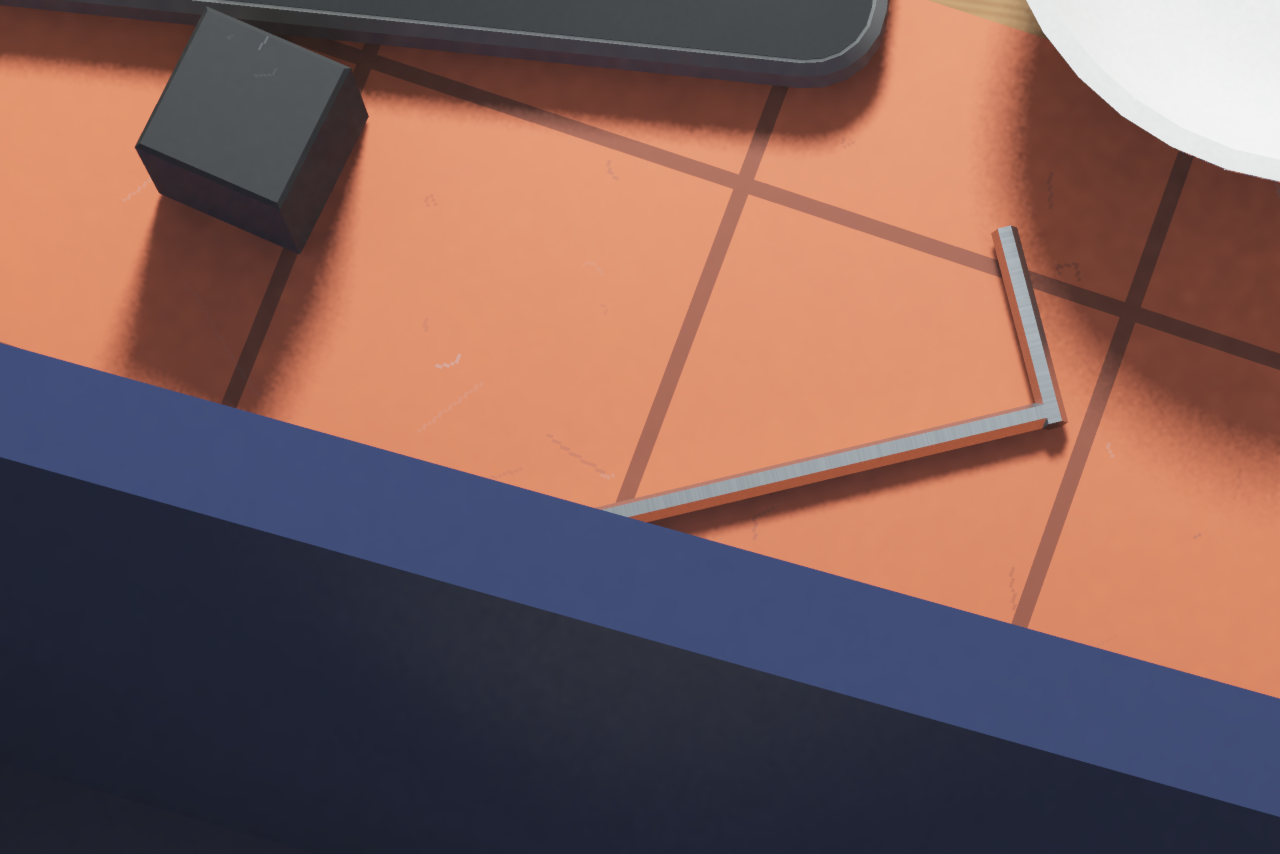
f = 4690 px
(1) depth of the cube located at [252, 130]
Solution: 25.3 in.
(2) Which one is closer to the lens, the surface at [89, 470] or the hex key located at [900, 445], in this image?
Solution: The surface at [89, 470].
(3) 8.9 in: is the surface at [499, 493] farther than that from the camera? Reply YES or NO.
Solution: YES.
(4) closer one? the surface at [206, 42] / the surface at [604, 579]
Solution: The surface at [604, 579].
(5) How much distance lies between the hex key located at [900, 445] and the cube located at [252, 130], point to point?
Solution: 3.9 in.
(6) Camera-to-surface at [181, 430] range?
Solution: 16.8 in.
